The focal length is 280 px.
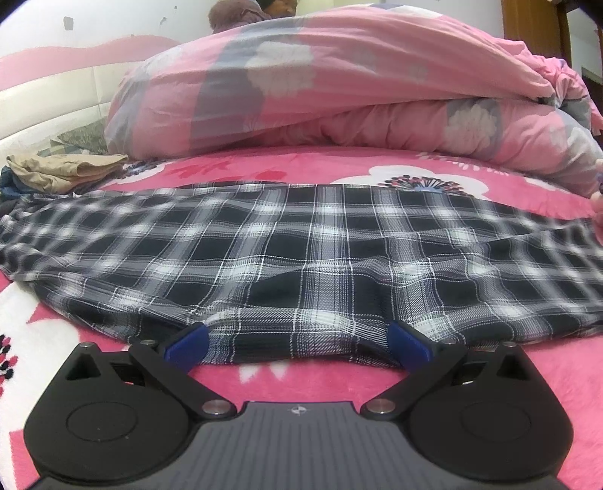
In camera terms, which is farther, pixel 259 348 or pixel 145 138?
pixel 145 138

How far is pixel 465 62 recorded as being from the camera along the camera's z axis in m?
0.36

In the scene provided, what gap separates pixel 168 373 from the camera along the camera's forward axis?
0.07m

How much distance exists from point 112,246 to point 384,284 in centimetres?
23.9

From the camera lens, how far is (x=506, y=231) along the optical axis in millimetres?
232

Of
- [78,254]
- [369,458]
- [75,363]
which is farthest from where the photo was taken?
[78,254]

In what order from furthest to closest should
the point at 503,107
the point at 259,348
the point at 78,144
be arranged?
the point at 78,144, the point at 503,107, the point at 259,348

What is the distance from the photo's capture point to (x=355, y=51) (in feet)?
1.25

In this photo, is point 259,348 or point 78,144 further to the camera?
point 78,144

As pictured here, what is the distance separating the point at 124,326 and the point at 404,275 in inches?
7.19

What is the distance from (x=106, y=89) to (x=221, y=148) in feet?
2.84

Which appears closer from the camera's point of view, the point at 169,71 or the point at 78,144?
the point at 169,71

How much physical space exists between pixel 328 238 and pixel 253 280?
0.07 m

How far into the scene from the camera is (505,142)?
436mm

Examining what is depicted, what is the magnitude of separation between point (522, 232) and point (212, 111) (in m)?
0.55

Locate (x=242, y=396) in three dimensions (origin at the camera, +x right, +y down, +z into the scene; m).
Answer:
(-0.025, 0.061, 0.113)

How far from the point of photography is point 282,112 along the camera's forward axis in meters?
0.49

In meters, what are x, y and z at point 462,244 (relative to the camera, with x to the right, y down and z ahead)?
(0.140, -0.012, 0.212)

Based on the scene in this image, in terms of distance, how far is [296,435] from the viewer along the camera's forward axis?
4.9 cm

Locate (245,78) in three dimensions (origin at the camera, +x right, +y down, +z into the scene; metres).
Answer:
(-0.098, -0.330, 0.435)

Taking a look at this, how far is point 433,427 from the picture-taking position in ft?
0.15

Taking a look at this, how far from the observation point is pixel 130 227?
0.25 m

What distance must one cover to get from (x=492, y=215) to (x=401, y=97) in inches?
12.40
